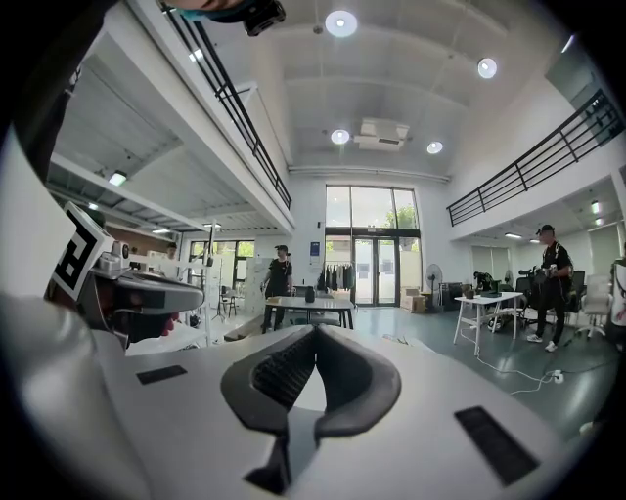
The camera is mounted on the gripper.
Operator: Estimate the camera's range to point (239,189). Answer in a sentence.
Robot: The distance from the camera to point (239,189) is 2.09 m.
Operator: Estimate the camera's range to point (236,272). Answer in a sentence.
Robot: The distance from the camera to point (236,272) is 4.71 m.
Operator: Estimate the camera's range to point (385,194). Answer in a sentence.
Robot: The distance from the camera to point (385,194) is 5.08 m.
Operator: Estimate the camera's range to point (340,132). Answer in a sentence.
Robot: The distance from the camera to point (340,132) is 3.58 m.
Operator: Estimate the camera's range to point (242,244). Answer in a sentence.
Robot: The distance from the camera to point (242,244) is 4.93 m.
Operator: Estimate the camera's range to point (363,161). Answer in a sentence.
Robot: The distance from the camera to point (363,161) is 4.73 m.
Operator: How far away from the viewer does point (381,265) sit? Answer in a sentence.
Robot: Point (381,265) lies at roughly 4.75 m from the camera.
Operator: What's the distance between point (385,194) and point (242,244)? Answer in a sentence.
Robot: Going straight from point (385,194) to point (242,244) covers 5.57 m.
